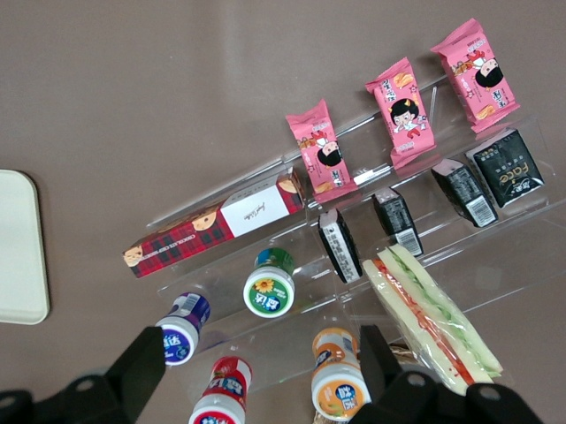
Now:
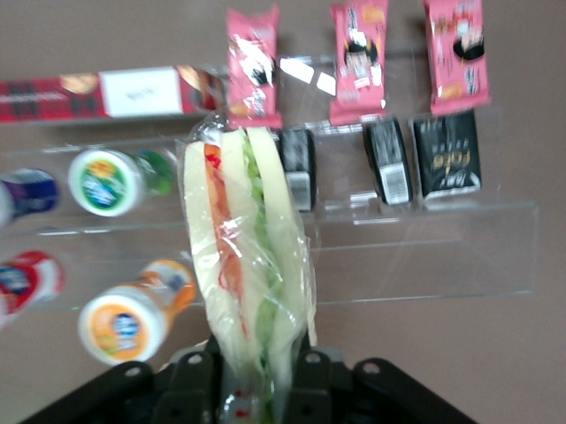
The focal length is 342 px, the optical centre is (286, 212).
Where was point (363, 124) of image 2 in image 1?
[438, 174]
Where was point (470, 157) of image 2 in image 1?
[528, 167]
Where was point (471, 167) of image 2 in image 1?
[532, 173]
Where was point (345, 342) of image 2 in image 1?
hidden
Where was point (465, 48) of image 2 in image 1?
[485, 75]
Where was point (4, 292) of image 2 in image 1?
[237, 399]
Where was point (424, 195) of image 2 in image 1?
[500, 205]
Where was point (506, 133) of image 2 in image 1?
[535, 117]
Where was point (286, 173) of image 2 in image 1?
[396, 234]
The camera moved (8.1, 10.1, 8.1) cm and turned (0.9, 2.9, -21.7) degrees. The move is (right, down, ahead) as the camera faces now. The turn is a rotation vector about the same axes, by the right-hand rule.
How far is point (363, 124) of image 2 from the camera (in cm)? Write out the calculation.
Same point in image 1: (438, 174)
Lens distortion: small
With the camera's turn undone = (438, 174) rotated by (-0.9, -2.9, 21.7) degrees = (420, 234)
Shift in y = 234 − 124 = 110 px
Pixels from centre = 234 − 212 = 22 px
Depth = (focal length × move down − pixels from centre × move ahead) / shift = (342 × 10.1 − 22 × 8.1) / 110 = (3454.2 − 178.2) / 110 = 3276 / 110 = 29.8 cm
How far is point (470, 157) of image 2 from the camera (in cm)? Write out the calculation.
Same point in image 1: (528, 167)
Lens distortion: small
With the camera's turn undone = (528, 167) rotated by (-0.9, -2.9, 21.7) degrees = (502, 260)
Shift in y = 260 − 157 = 103 px
Pixels from centre = 260 − 212 = 48 px
Depth = (focal length × move down − pixels from centre × move ahead) / shift = (342 × 10.1 − 48 × 8.1) / 103 = (3454.2 − 388.8) / 103 = 3065.4 / 103 = 29.8 cm
